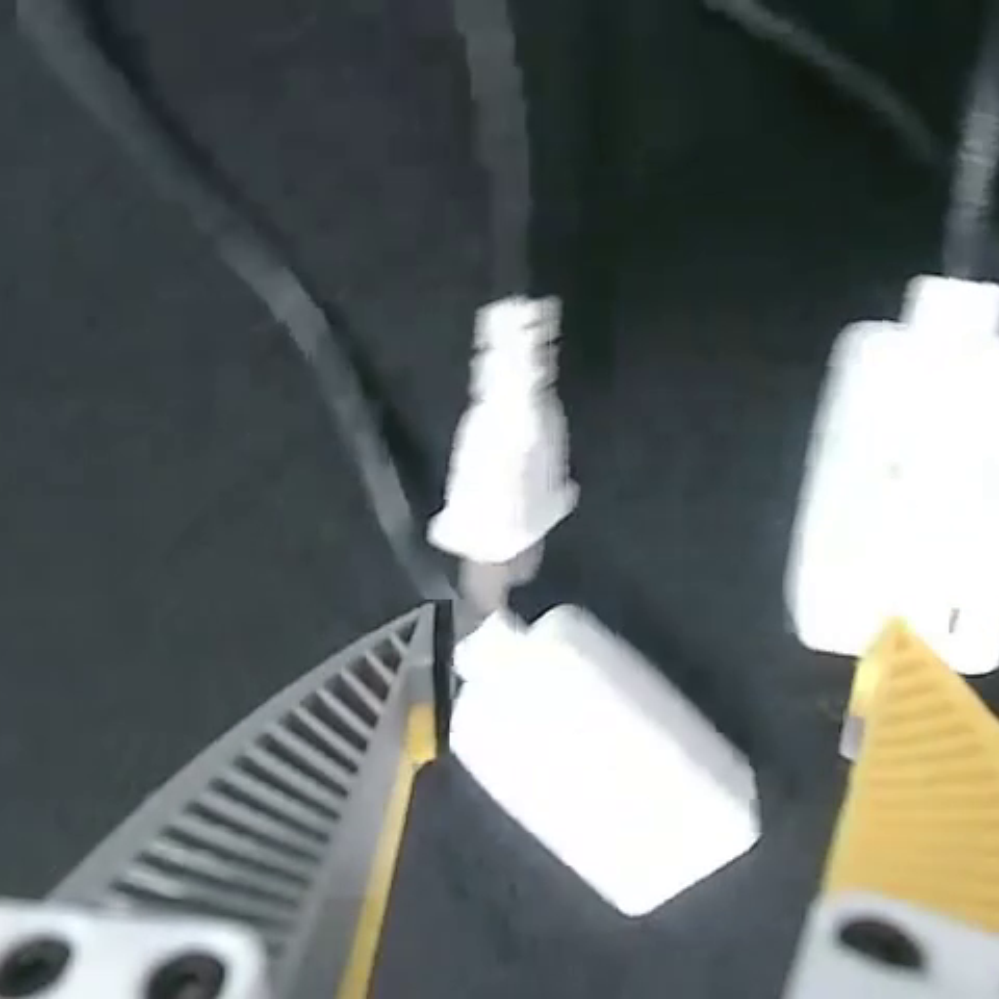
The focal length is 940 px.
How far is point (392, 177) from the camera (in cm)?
15.5
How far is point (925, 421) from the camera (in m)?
0.132
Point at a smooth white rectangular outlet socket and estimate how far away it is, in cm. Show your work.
Location: (569, 727)
Edges: (475, 635), (711, 870)
Size in pixels = sqrt((711 - 475)**2 + (870 - 635)**2) = 333 px
True size ~ 5.3 cm
Depth = focal length * true size / size in pixels = 940 * 5.3 / 333 = 15.0 cm
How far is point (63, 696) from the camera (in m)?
0.191
